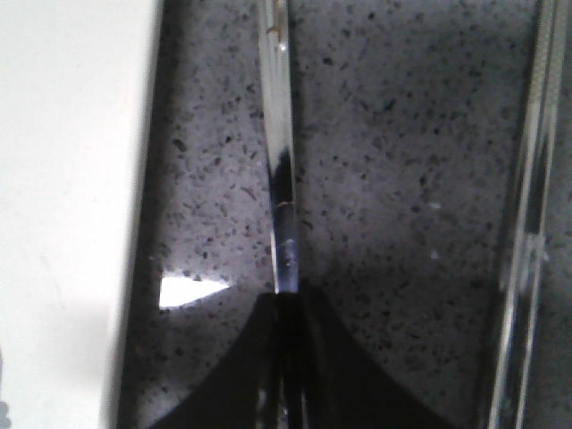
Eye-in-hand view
how far away is the surface at [32, 321] from the camera in this shot
[centimetres] Tell me briefly. -> 13.0 centimetres.
What's the distance to the surface at [228, 167] from the camera position? [centimetres] Tell me briefly. -> Roughly 12.8 centimetres from the viewpoint.
distance the surface at [32, 321] and the surface at [248, 217]
[centimetres] Tell me briefly. -> 7.1 centimetres or so.
Is the separation between the surface at [380, 14] and the camera under 7 centimetres? (yes/no) -> No.
